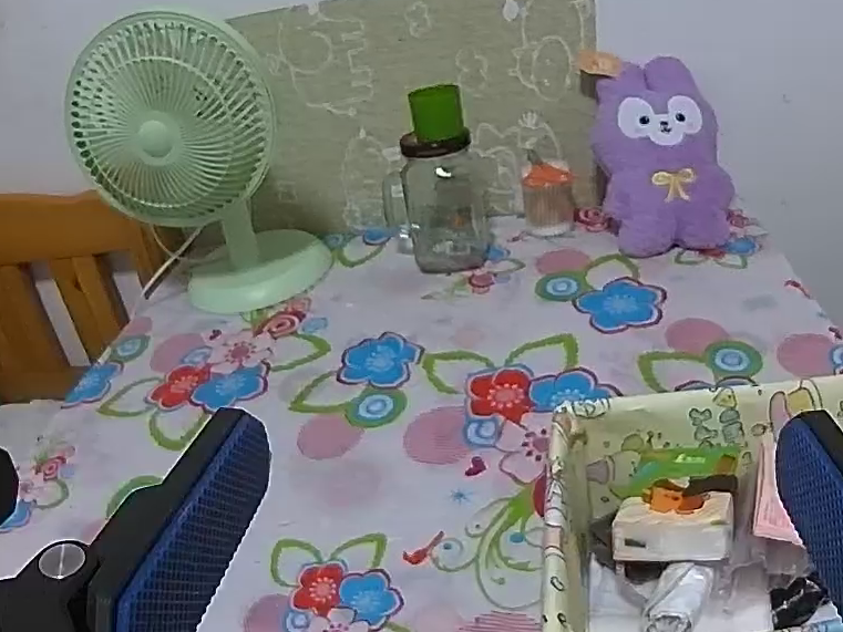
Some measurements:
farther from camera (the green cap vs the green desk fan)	The green cap
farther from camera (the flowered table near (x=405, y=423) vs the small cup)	The small cup
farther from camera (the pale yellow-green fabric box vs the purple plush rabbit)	The purple plush rabbit
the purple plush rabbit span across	126 mm
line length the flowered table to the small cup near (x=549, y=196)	324 mm
